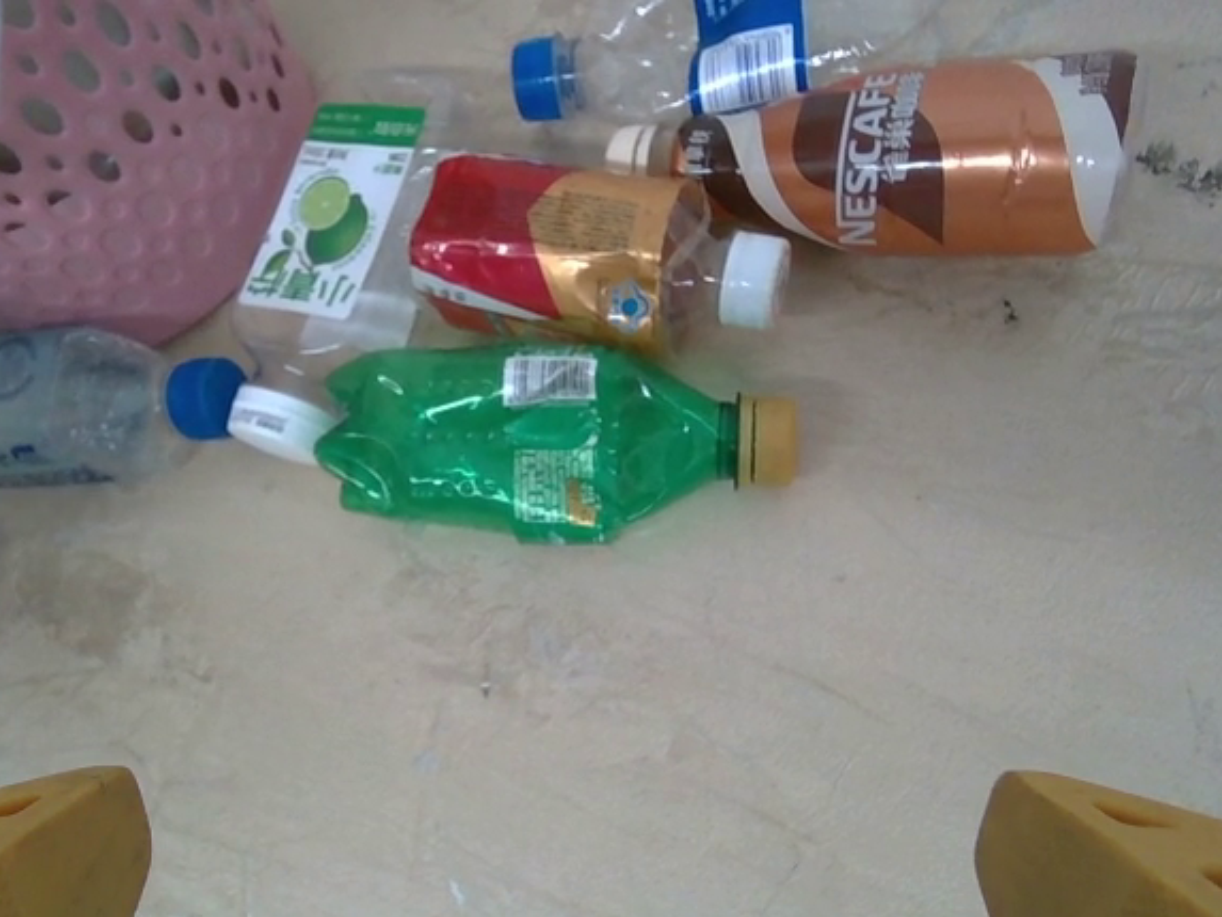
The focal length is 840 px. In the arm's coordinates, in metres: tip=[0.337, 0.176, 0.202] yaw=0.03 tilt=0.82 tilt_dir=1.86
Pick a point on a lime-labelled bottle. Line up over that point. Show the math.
Lime-labelled bottle: pixel (338, 224)
Going straight down, the gripper lands at: (721, 793)
Error right in the image ≈ -0.129 m
Error up in the image ≈ 0.206 m
Image right, in the arm's axes = (cos(yaw), sin(yaw)) = (cos(0.03), sin(0.03)) = (1.000, 0.030)
Image up, in the arm's axes = (-sin(yaw), cos(yaw)) = (-0.030, 1.000)
Move = error right × image right + error up × image up = -0.129 × (1.000, 0.030) + 0.206 × (-0.030, 1.000) = (-0.135, 0.202) m
New position = tip + move = (0.337, 0.176) + (-0.135, 0.202) = (0.202, 0.378) m
Length of the move = √((-0.135)² + 0.202²) = 0.243 m
Lined up already (within 0.02 m)? 0.243 ≥ 0.02, so no
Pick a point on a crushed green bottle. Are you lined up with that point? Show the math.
Crushed green bottle: pixel (540, 442)
Going straight down, the gripper lands at: (721, 793)
Error right in the image ≈ -0.051 m
Error up in the image ≈ 0.113 m
Image right, in the arm's axes = (cos(yaw), sin(yaw)) = (cos(0.03), sin(0.03)) = (1.000, 0.030)
Image up, in the arm's axes = (-sin(yaw), cos(yaw)) = (-0.030, 1.000)
Move = error right × image right + error up × image up = -0.051 × (1.000, 0.030) + 0.113 × (-0.030, 1.000) = (-0.054, 0.111) m
New position = tip + move = (0.337, 0.176) + (-0.054, 0.111) = (0.283, 0.287) m
Length of the move = √((-0.054)² + 0.111²) = 0.123 m
Lined up (within 0.02 m)? 0.123 ≥ 0.02, so no
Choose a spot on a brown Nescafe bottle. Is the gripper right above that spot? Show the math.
Brown Nescafe bottle: pixel (903, 154)
Going straight down, the gripper lands at: (721, 793)
Error right in the image ≈ 0.069 m
Error up in the image ≈ 0.180 m
Image right, in the arm's axes = (cos(yaw), sin(yaw)) = (cos(0.03), sin(0.03)) = (1.000, 0.030)
Image up, in the arm's axes = (-sin(yaw), cos(yaw)) = (-0.030, 1.000)
Move = error right × image right + error up × image up = 0.069 × (1.000, 0.030) + 0.180 × (-0.030, 1.000) = (0.064, 0.182) m
New position = tip + move = (0.337, 0.176) + (0.064, 0.182) = (0.401, 0.358) m
Length of the move = √(0.064² + 0.182²) = 0.193 m
Lined up (within 0.02 m)? 0.193 ≥ 0.02, so no
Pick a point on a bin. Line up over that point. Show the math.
Bin: pixel (92, 150)
Going straight down, the gripper lands at: (721, 793)
Error right in the image ≈ -0.192 m
Error up in the image ≈ 0.209 m
Image right, in the arm's axes = (cos(yaw), sin(yaw)) = (cos(0.03), sin(0.03)) = (1.000, 0.030)
Image up, in the arm's axes = (-sin(yaw), cos(yaw)) = (-0.030, 1.000)
Move = error right × image right + error up × image up = -0.192 × (1.000, 0.030) + 0.209 × (-0.030, 1.000) = (-0.198, 0.203) m
New position = tip + move = (0.337, 0.176) + (-0.198, 0.203) = (0.139, 0.379) m
Length of the move = √((-0.198)² + 0.203²) = 0.284 m
Lined up already (within 0.02 m)? 0.284 ≥ 0.02, so no
